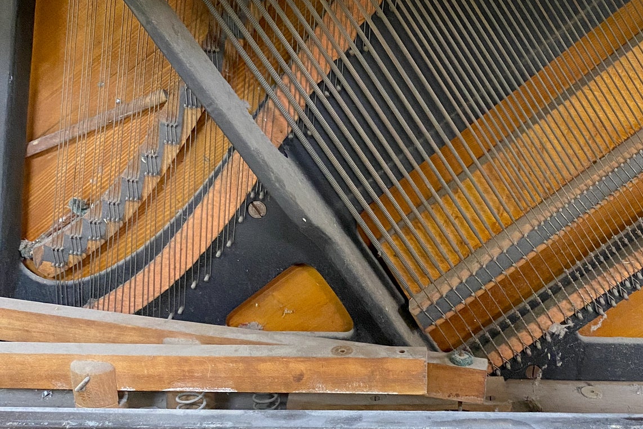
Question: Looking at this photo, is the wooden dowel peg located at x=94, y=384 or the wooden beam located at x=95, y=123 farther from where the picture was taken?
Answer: Probably the wooden beam.

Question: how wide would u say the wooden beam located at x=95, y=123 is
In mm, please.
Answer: roughly 19 mm

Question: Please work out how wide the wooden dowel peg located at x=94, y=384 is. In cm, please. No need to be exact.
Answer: My estimate is 6 cm.

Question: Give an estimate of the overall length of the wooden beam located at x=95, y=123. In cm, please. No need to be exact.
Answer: Probably 20 cm.

